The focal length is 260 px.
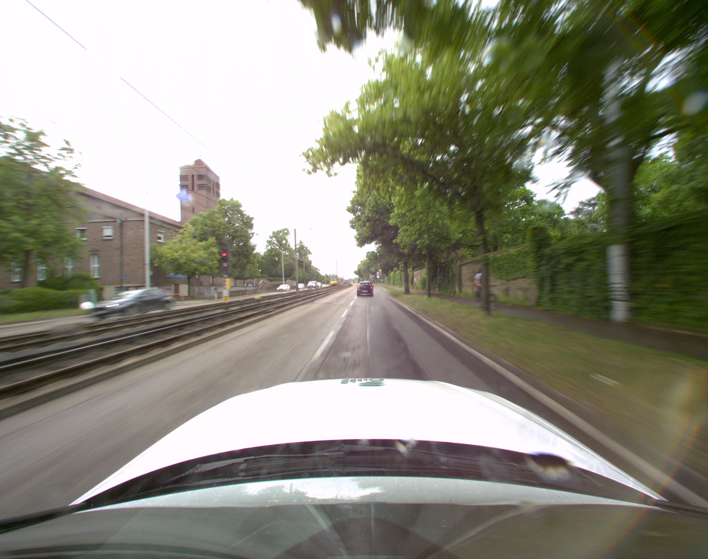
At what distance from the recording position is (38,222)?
19327 millimetres

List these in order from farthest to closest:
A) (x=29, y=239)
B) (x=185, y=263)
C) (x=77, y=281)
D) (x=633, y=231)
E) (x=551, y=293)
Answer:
1. (x=185, y=263)
2. (x=77, y=281)
3. (x=29, y=239)
4. (x=551, y=293)
5. (x=633, y=231)

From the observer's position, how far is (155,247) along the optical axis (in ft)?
104

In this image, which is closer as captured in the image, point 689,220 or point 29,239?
point 689,220

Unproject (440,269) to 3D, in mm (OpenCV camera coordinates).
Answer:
(7132, -703, 23218)

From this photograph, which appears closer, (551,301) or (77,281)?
(551,301)

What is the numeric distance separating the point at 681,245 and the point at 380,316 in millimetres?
8331

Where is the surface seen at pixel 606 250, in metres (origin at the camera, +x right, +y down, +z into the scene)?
(7.04, -0.78, 7.52)

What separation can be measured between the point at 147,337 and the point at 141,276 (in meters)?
29.9

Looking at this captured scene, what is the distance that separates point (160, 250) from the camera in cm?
3004

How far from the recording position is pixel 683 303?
586cm

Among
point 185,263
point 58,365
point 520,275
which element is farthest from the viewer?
point 185,263

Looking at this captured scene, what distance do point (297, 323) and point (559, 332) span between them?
24.5 feet

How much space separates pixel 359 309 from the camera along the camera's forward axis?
1352cm

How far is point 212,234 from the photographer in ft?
134

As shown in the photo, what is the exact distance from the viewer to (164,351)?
548 centimetres

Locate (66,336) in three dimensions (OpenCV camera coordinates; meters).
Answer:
(-8.46, 1.69, 7.65)

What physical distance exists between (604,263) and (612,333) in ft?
9.41

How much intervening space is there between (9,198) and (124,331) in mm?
22913

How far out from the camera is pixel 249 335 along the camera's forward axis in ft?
24.3

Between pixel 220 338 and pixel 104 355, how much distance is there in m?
2.40

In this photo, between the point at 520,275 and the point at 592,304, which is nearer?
the point at 592,304

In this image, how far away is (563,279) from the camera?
29.7 ft
